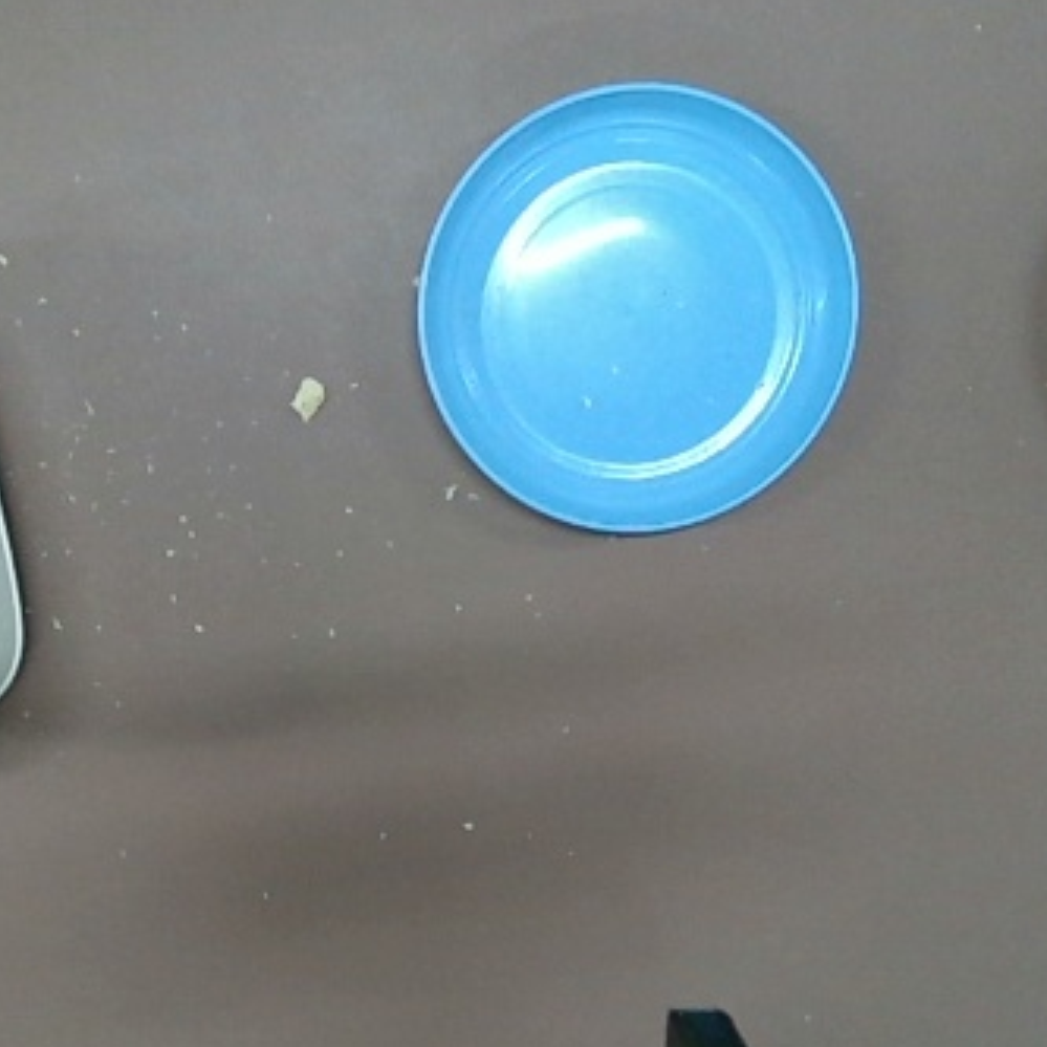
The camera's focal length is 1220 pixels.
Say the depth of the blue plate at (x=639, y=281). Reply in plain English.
The blue plate at (x=639, y=281) has a depth from the camera of 56.3 cm.

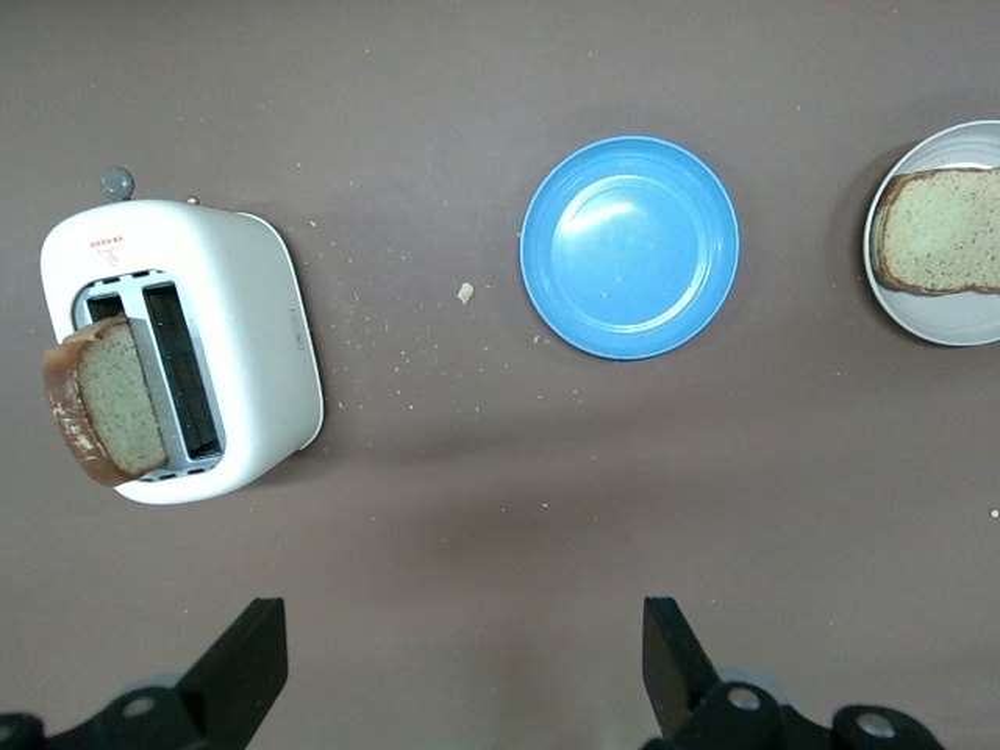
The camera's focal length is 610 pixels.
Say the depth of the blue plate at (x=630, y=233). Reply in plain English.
The blue plate at (x=630, y=233) has a depth from the camera of 56.3 cm.

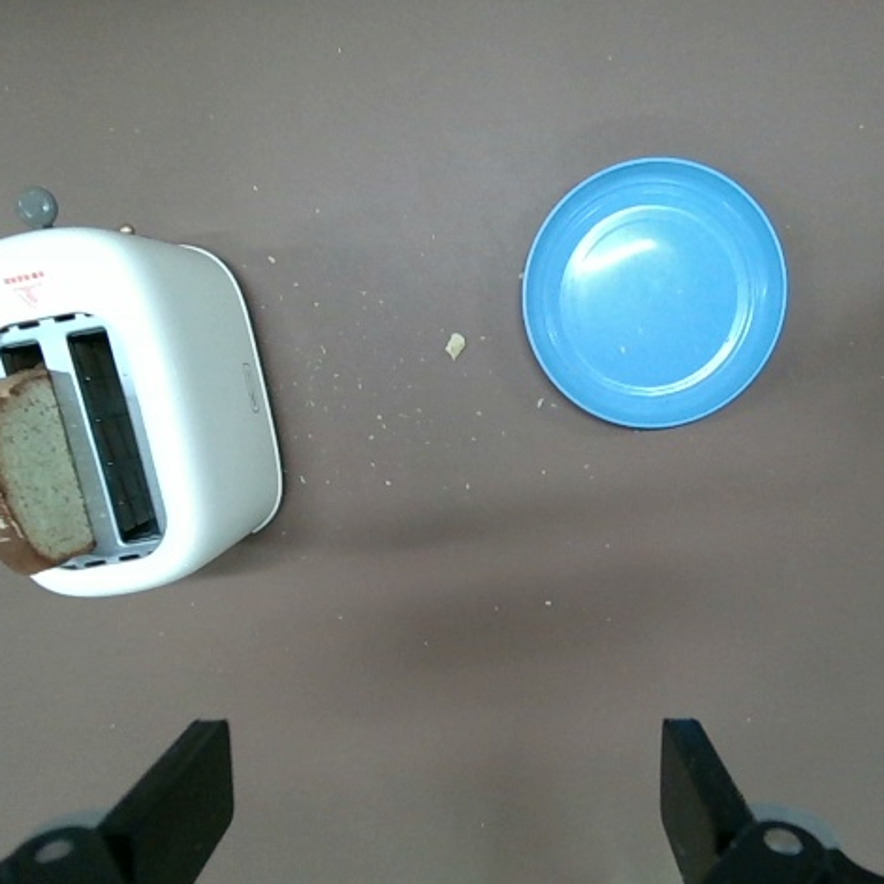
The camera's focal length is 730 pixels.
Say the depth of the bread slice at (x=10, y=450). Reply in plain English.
The bread slice at (x=10, y=450) has a depth from the camera of 38.1 cm.

